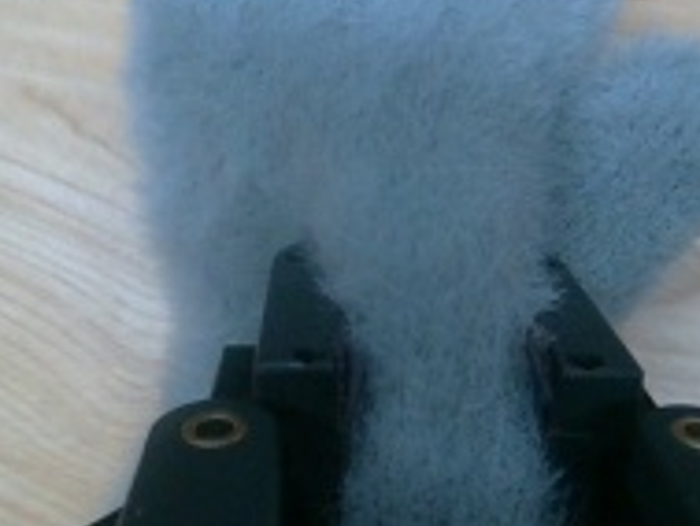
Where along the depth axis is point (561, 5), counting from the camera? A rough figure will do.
Looks like 14 centimetres.
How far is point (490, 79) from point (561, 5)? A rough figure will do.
About 3 centimetres, straight-line.
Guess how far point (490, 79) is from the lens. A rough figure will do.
Approximately 12 centimetres.
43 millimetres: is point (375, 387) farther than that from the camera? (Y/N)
Y.
